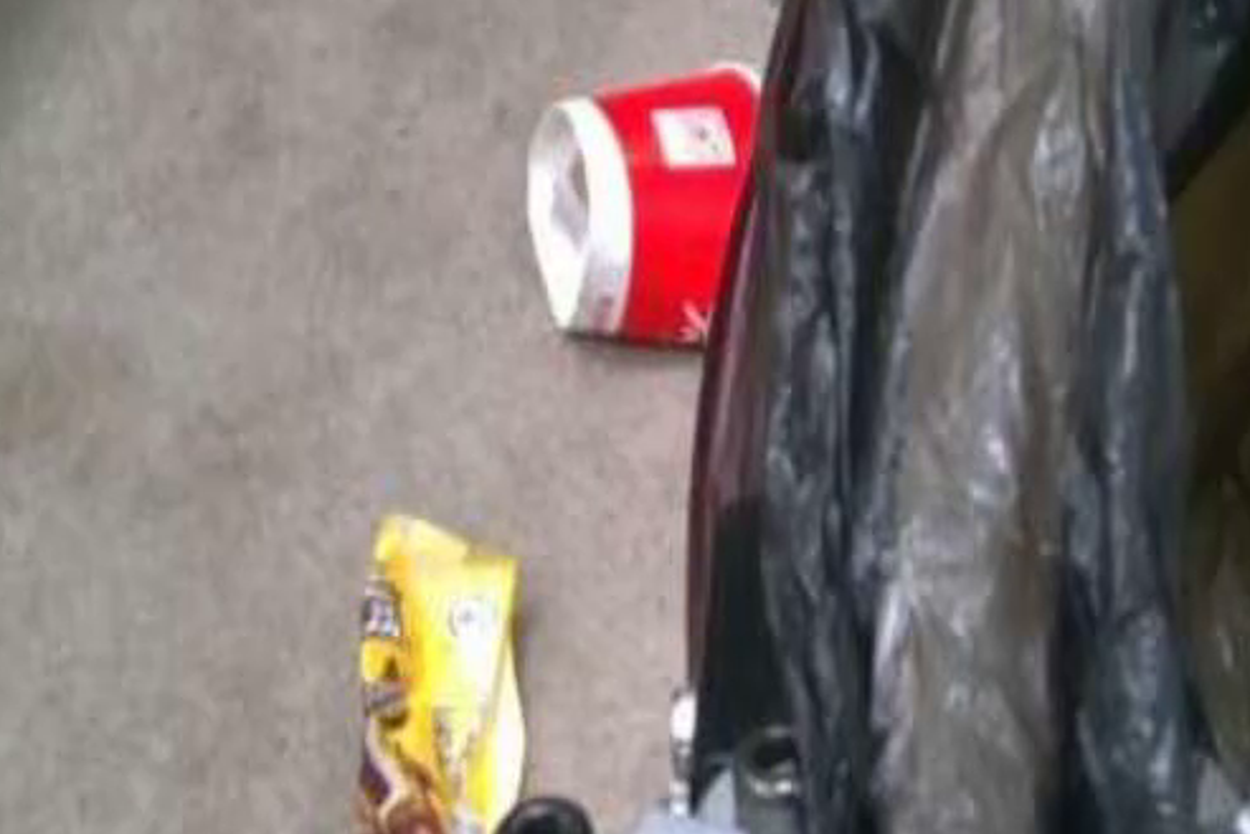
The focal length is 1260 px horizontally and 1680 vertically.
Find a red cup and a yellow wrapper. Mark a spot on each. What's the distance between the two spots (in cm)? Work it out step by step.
Red cup: at (635, 168), depth ≈ 59.5 cm
Yellow wrapper: at (439, 695), depth ≈ 50.0 cm
Gap in the image plane ≈ 18.5 cm
Depth gap = 59.5 - 50.0 = 9.5 cm
Distance = sqrt(gap in the image plane^2 + depth gap^2) = sqrt(18.5^2 + 9.5^2) = 20.8 cm
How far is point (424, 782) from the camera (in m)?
0.474
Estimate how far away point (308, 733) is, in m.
0.514
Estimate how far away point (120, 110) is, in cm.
73.1
